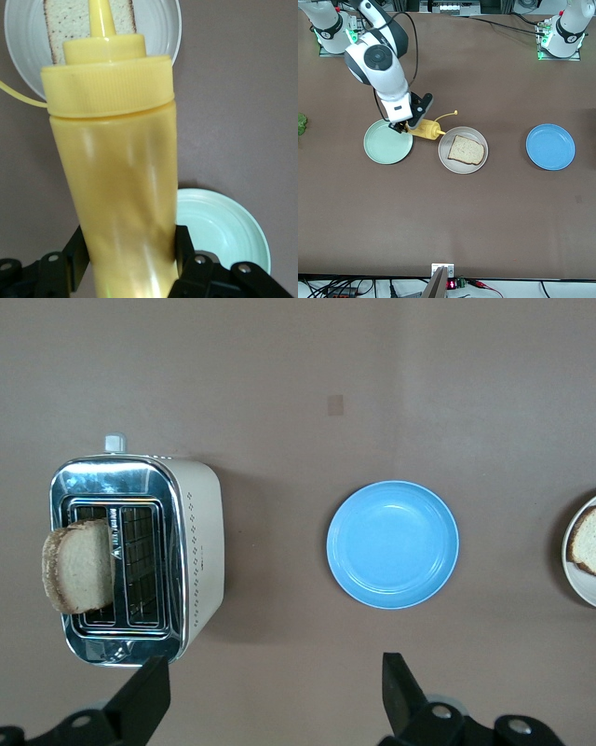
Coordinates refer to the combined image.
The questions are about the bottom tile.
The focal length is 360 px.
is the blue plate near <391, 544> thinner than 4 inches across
no
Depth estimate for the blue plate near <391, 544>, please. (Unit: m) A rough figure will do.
Looks like 0.56 meters.
